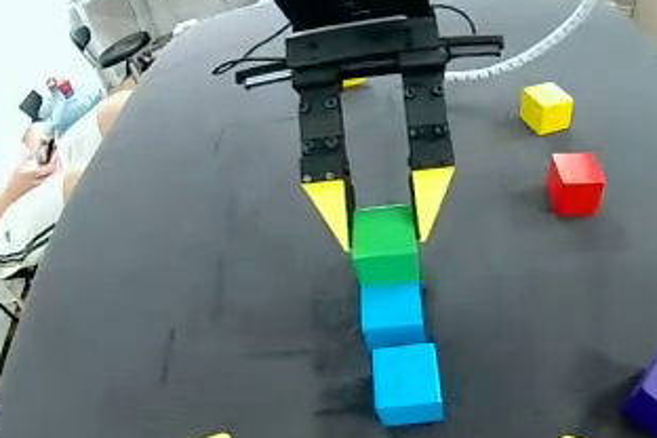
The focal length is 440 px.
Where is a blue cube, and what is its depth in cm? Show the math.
Position in the image: (407, 392)
Edge pixels: (402, 345), (411, 423)
Size in the image = sqrt((411 - 402)^2 + (423 - 345)^2) = 79 px
True size ≈ 3.7 cm
Distance = focal length * true size / size in the image = 440 * 3.7 / 79 = 20.6 cm
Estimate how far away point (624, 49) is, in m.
0.412
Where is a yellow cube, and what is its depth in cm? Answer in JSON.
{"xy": [548, 108], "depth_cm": 30.8}
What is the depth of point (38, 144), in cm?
97.9
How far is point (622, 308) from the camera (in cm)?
23.8
